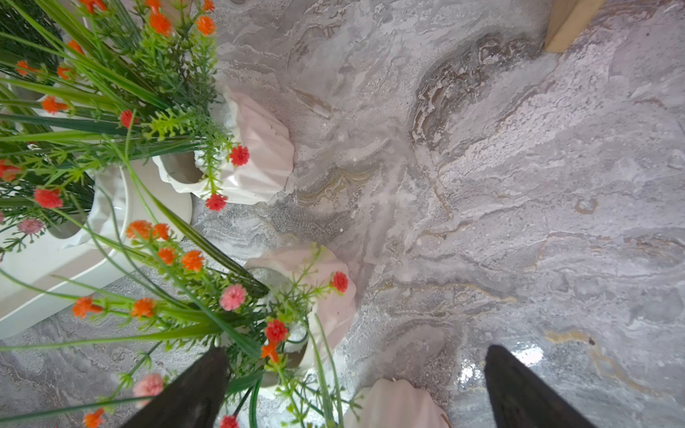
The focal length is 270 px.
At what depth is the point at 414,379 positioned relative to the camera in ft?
0.738

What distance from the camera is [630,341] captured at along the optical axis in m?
0.181

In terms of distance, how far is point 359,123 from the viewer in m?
0.249

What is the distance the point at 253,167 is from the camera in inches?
8.49

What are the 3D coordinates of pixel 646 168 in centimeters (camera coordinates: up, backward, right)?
(3.0, -18.2, 21.9)

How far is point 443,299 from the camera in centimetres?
22.1

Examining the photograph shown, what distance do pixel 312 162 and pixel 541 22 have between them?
0.722 feet

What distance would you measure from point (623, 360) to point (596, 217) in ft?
0.314

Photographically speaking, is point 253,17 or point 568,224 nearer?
point 568,224

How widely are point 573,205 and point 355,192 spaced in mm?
171

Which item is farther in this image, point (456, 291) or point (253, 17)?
point (253, 17)

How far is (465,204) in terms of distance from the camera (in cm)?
21.8

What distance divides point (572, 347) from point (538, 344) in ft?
0.071

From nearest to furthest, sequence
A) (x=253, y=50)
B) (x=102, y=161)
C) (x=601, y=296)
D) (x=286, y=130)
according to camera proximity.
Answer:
1. (x=102, y=161)
2. (x=601, y=296)
3. (x=286, y=130)
4. (x=253, y=50)

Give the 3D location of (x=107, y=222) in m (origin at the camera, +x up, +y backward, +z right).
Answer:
(-0.007, -0.238, -0.202)

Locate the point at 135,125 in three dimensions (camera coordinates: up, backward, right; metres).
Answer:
(0.048, -0.159, -0.120)

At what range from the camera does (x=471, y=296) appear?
21.4 cm

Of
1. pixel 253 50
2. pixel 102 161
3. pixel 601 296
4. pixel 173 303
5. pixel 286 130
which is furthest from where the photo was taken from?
pixel 253 50

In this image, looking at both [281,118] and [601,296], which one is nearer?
[601,296]

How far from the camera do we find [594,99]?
0.194m

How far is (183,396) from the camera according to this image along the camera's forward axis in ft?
0.247

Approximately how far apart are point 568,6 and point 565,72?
0.045 metres

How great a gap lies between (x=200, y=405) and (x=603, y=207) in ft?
0.871
